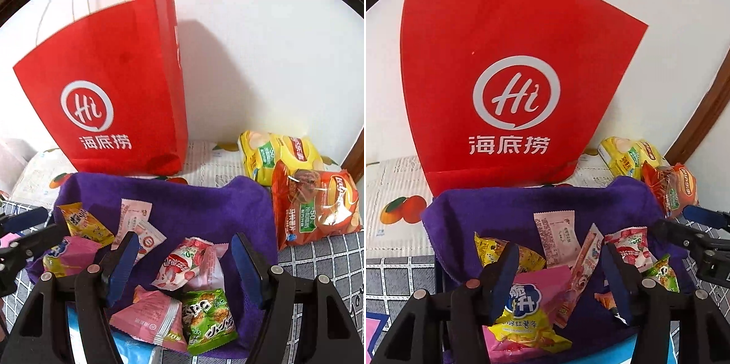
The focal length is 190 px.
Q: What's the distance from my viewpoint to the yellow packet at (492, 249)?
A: Roughly 156 millimetres.
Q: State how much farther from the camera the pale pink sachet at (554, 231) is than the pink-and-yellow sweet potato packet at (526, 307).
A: Roughly 108 millimetres.
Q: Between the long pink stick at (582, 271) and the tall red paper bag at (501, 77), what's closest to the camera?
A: The tall red paper bag.
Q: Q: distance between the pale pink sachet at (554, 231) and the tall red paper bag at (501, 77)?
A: Roughly 181 millimetres.
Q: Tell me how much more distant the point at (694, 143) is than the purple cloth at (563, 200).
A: Roughly 222 millimetres.
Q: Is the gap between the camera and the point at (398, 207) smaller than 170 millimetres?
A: No.
